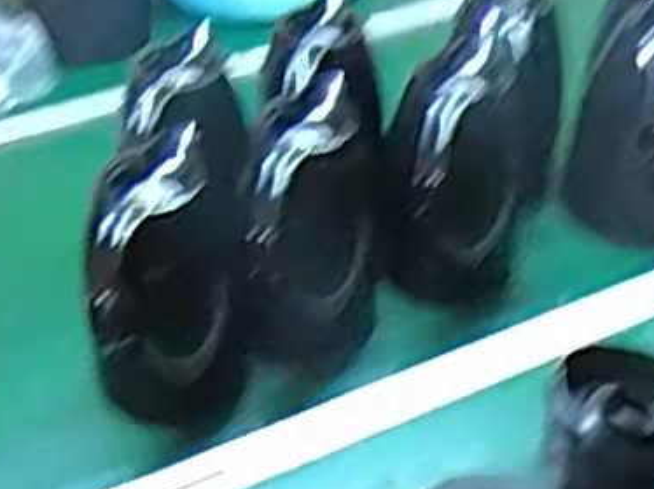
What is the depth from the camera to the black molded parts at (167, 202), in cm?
85.6
